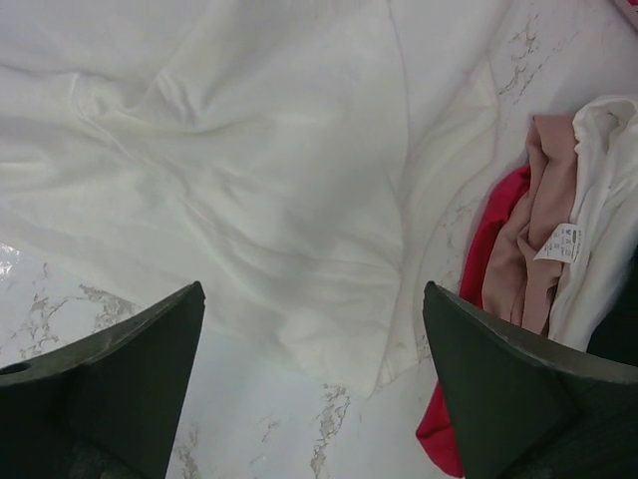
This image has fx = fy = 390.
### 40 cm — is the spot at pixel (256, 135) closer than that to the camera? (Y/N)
Y.

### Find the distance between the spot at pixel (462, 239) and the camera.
~28.0 cm.

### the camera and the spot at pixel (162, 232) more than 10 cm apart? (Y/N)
Y.

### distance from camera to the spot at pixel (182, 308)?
~12.6 cm.

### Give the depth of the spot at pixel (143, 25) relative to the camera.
~21.0 cm.

